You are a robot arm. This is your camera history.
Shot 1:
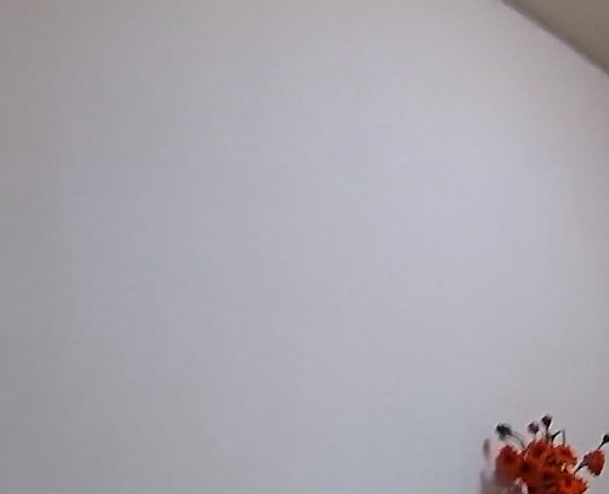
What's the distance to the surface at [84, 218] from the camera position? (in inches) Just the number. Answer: 40.8
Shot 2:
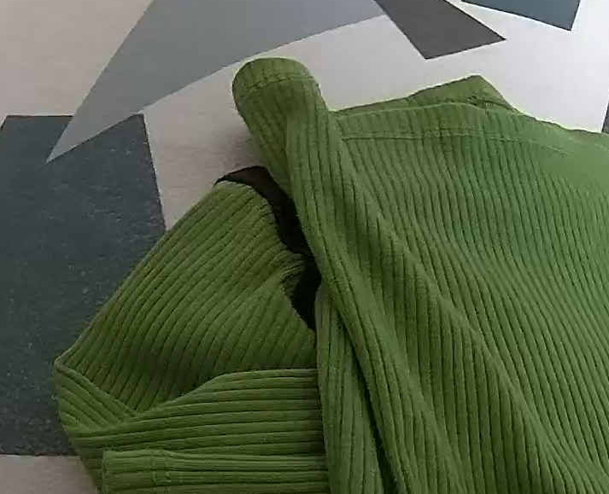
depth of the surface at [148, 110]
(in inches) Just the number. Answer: 9.0
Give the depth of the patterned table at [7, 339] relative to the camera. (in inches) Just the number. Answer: 6.7
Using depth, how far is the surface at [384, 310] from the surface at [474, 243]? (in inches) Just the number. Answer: 1.7
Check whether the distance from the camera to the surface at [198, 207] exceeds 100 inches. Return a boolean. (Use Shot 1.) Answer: false
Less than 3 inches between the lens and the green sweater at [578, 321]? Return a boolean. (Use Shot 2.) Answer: false
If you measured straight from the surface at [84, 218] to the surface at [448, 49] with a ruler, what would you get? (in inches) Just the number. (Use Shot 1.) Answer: 39.5
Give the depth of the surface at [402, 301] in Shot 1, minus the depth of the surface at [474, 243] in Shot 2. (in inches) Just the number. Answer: 44.6
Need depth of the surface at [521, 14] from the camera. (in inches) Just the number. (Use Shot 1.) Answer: 67.9
